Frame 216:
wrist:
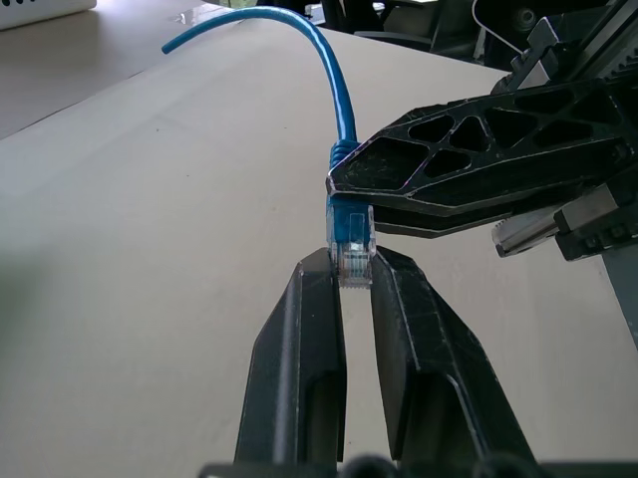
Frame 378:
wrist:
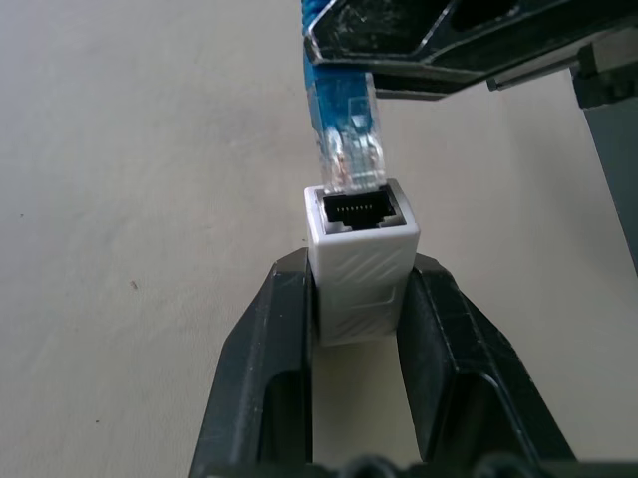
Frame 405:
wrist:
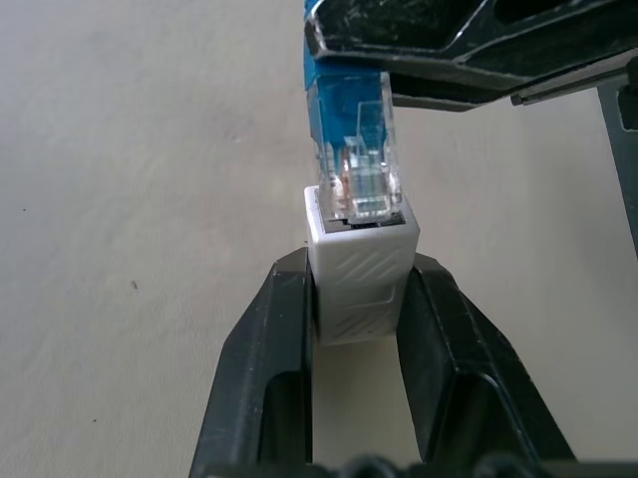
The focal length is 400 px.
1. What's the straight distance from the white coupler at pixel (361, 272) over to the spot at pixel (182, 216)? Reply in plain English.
As the crow flies, the white coupler at pixel (361, 272) to the spot at pixel (182, 216) is 5.4cm.
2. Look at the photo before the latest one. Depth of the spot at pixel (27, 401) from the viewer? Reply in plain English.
The depth of the spot at pixel (27, 401) is 7.9cm.
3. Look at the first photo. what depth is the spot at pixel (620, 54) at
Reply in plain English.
From where the picture was taken, the spot at pixel (620, 54) is about 10.3cm away.
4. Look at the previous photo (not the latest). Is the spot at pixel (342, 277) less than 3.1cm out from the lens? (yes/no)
No
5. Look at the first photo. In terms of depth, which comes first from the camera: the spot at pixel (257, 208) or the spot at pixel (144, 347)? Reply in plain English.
Between the spot at pixel (144, 347) and the spot at pixel (257, 208), the nearer to the camera turns out to be the spot at pixel (144, 347).
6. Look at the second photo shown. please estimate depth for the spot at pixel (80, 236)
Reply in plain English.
By my estimate, the spot at pixel (80, 236) is 9.5cm from the camera.
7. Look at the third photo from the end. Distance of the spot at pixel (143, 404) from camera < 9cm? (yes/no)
No
